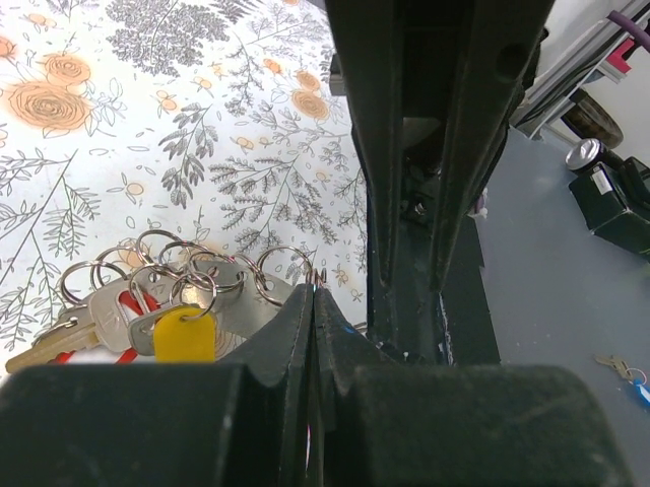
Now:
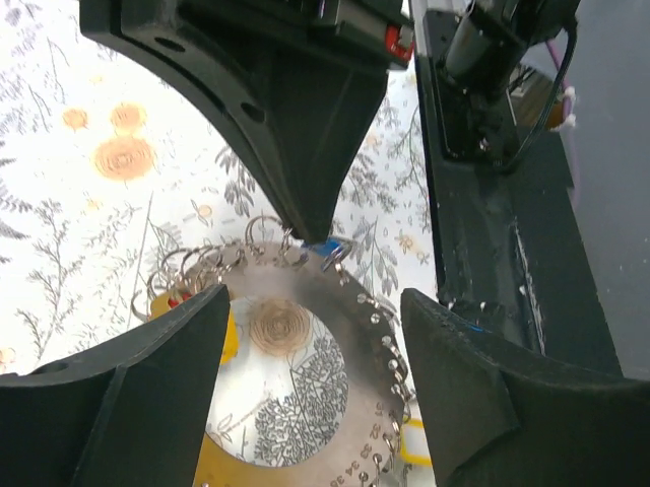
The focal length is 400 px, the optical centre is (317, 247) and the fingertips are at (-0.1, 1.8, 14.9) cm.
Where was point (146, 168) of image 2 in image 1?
[75, 125]
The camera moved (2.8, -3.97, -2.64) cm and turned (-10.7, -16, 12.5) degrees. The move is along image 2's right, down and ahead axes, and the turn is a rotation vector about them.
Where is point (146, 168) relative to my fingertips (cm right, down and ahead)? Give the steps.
Match in image 1: (75, 125)
Lens distortion: small
With the camera's turn undone = (75, 125) rotated by (10.7, 16, -12.5) degrees = (172, 101)
Parallax in y = 101 - 168 = -67 px
Pixels from centre = 101 - 247 = -146 px
Depth = (focal length * move down - pixels from centre * move ahead) / parallax = (400 * (-3.97) - (-146) * (-2.64)) / (-67) = (-1588 - 385.44) / (-67) = -1973.44 / (-67) = 29.5 cm
Right of the camera = (x - centre x) * depth / focal length = (146 - 317) * 29.5 / 400 = -12.6 cm
Down from the camera = (y - centre y) * depth / focal length = (168 - 247) * 29.5 / 400 = -5.8 cm
From the fingertips = (right, down, depth) - fingertips = (-12.6, -5.8, 29.5) - (-0.1, 1.8, 14.9) = (-12.5, -7.6, 14.6) cm
Between the fingers? no
